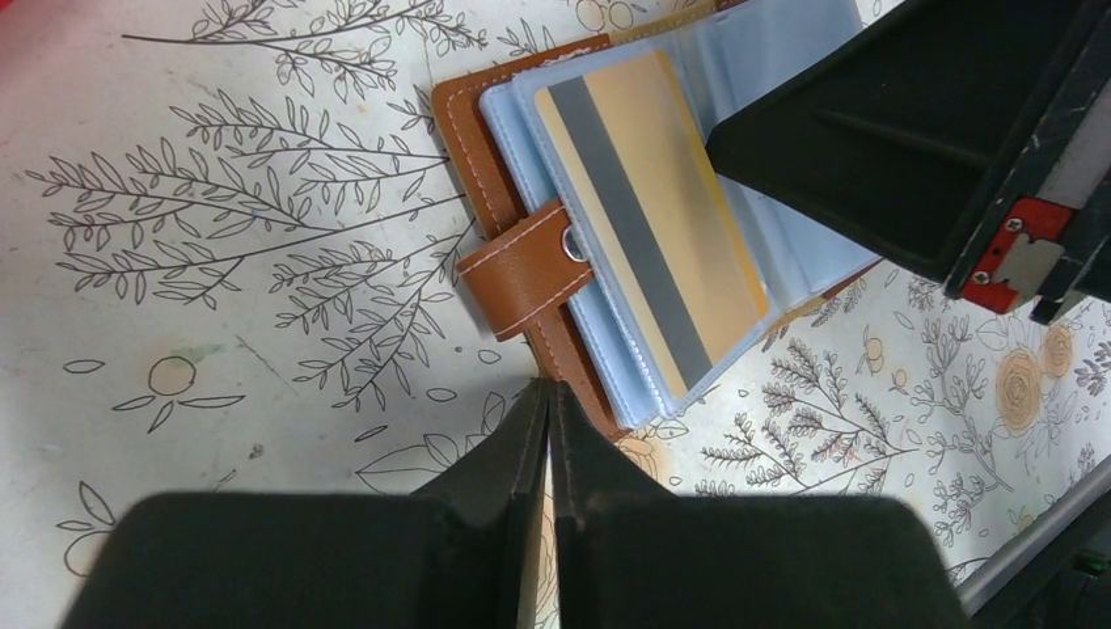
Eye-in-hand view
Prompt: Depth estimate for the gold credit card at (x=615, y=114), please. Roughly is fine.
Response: It's roughly 14 centimetres from the lens.

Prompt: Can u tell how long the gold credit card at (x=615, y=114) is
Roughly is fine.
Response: I make the gold credit card at (x=615, y=114) about 8 centimetres.

